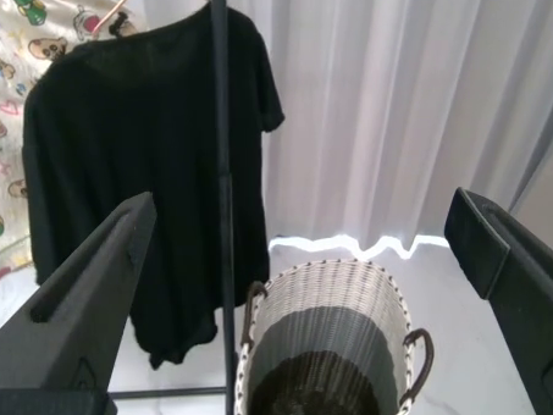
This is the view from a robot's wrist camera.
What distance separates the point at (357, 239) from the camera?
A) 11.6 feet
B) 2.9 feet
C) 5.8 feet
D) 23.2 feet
C) 5.8 feet
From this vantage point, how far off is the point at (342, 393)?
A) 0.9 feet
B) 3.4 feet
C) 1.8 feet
B) 3.4 feet
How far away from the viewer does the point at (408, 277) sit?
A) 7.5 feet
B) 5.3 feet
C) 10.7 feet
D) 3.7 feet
B) 5.3 feet
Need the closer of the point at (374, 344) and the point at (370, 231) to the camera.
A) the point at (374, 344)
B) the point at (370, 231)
A) the point at (374, 344)
